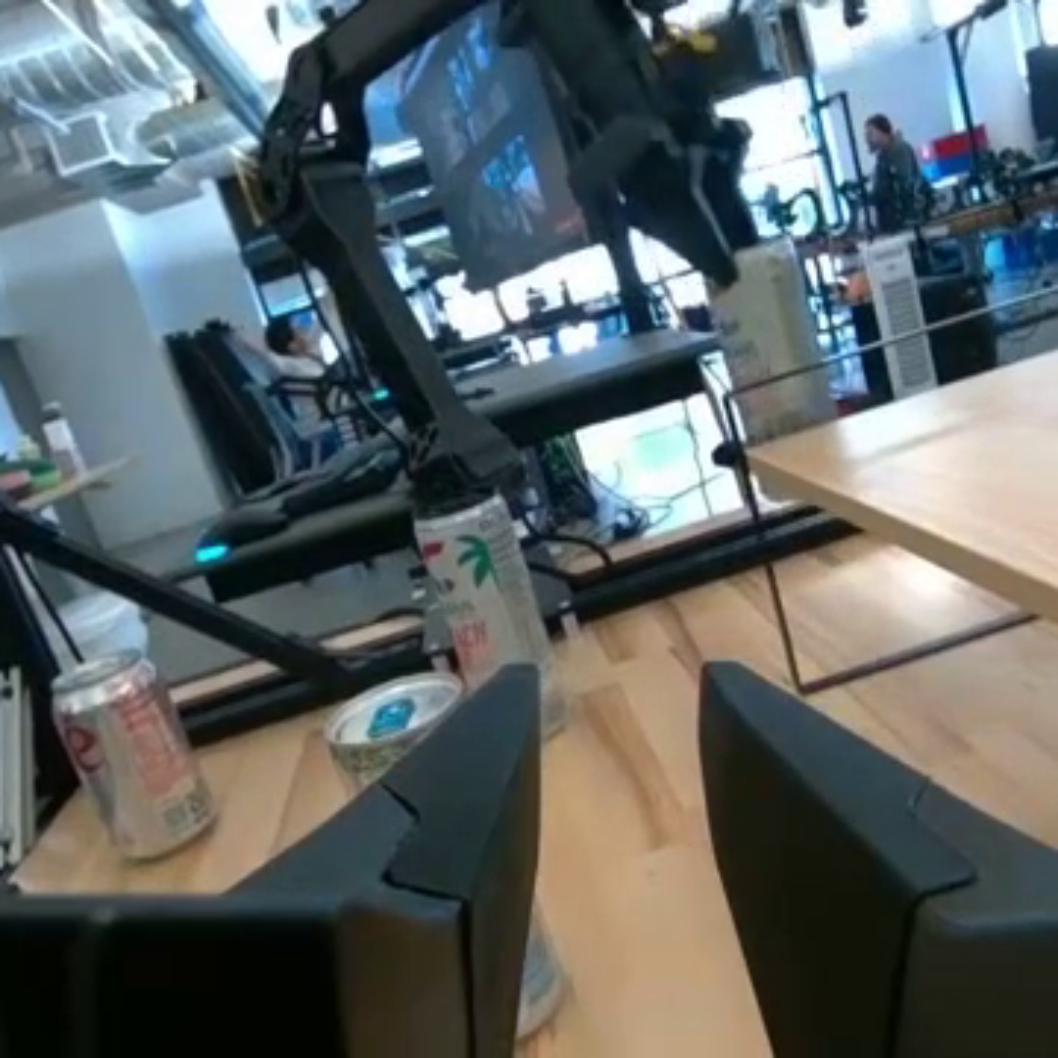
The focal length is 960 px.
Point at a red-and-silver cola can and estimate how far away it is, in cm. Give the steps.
Location: (119, 721)
Endpoints: (87, 662), (179, 846)
Span in pixels = sqrt((179 - 87)^2 + (846 - 662)^2) = 206 px
True span ≈ 12.7 cm
Depth = focal length * true span / span in pixels = 960 * 12.7 / 206 = 59.2 cm
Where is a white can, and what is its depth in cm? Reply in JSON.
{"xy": [765, 324], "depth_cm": 55.6}
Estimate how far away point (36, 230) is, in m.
4.748
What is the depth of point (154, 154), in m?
4.681
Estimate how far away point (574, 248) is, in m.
1.182
